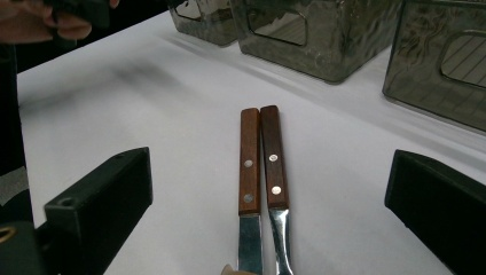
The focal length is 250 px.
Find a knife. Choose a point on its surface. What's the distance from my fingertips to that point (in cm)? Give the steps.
Where the fingertips would meet: at (262, 152), depth ~ 11.2 cm
Knife: at (277, 191), depth ~ 15.4 cm
Forward = object depth - fingertip depth = 15.4 - 11.2 = 4.2 cm
Right of the fingertips ~ 1.3 cm
Down from the fingertips ~ 2.7 cm
Distance = sqrt(forward**2 + right**2 + down**2) = sqrt(4.2**2 + 1.3**2 + 2.7**2) = 5.2 cm
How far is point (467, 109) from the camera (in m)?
0.162
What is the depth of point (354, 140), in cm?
18.1
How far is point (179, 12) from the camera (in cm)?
38.8
